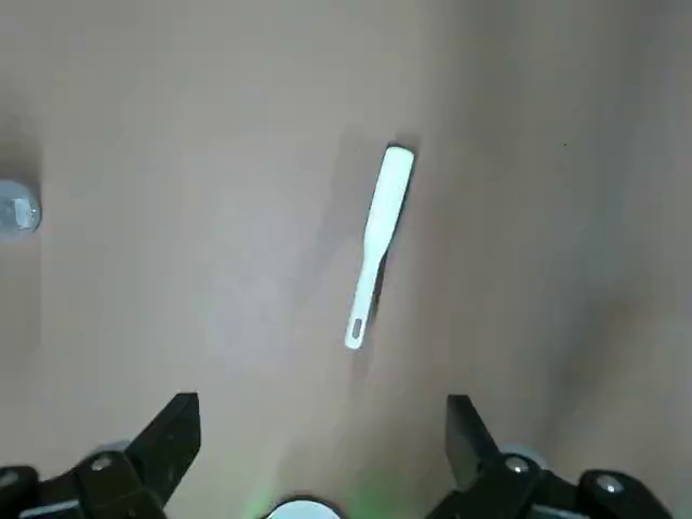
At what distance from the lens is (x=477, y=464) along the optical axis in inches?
4.22

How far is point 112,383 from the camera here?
0.672m

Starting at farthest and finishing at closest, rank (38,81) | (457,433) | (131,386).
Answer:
(131,386), (38,81), (457,433)

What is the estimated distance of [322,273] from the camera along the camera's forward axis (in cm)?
63.2

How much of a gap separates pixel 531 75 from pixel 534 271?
279 millimetres

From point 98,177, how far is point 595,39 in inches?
28.40

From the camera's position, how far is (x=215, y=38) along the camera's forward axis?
56.7 cm

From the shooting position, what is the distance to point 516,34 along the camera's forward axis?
0.562 metres

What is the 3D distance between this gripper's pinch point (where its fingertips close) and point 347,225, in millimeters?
474

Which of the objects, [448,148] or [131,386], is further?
[131,386]

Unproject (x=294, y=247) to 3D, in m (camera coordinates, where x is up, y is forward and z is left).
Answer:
(0.027, 0.624, 0.079)

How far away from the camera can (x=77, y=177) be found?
1.992 ft

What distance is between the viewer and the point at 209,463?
2.292ft

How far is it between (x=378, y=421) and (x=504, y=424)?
204mm

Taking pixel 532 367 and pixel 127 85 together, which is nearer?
pixel 127 85

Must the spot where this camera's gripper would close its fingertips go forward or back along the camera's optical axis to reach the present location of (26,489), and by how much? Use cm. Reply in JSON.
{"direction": "back", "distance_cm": 6.4}

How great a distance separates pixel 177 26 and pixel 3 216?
36.7 cm

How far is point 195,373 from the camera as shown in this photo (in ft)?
2.188

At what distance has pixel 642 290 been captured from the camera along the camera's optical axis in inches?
24.86

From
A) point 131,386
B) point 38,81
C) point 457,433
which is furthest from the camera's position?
point 131,386

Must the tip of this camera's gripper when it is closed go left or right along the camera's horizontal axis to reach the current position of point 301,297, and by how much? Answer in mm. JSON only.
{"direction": "left", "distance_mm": 63}

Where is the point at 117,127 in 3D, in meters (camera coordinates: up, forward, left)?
(0.197, 0.592, 0.328)

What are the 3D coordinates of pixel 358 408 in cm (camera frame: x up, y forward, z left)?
(-23.0, 67.6, -1.7)

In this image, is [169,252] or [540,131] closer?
[540,131]

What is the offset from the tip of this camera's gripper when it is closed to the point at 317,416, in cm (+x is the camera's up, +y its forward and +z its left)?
(-19.5, 52.4, 4.1)

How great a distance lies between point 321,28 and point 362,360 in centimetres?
48.3

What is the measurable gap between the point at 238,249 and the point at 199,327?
0.460 ft
